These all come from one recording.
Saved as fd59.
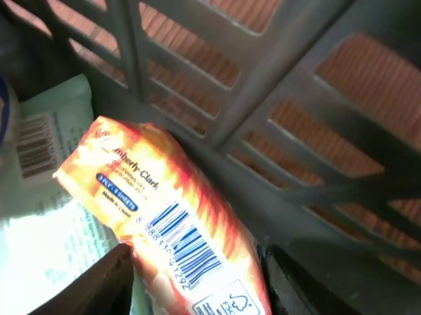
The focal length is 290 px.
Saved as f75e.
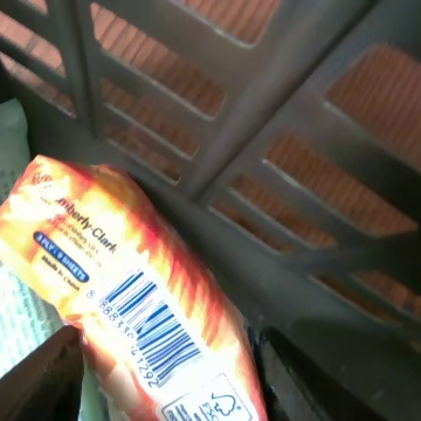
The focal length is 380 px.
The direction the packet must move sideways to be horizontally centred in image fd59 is right.
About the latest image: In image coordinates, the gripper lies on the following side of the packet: right.
